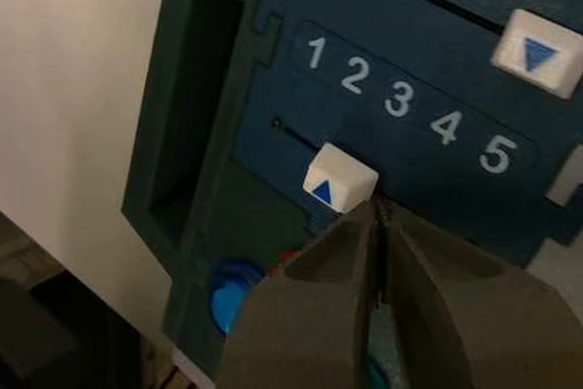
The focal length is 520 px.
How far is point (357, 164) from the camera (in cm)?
14.5
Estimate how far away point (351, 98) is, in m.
0.148
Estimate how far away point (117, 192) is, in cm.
36.8
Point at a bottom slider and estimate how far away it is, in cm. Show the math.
Position in the image: (340, 180)
Edge pixels: (324, 203), (354, 159)
Size in the image = √((354 − 324)² + (203 − 159)²) = 53 px
Physical size ≈ 1.5 cm
Distance = focal length × physical size / size in the image = 520 × 1.5 / 53 = 14.7 cm
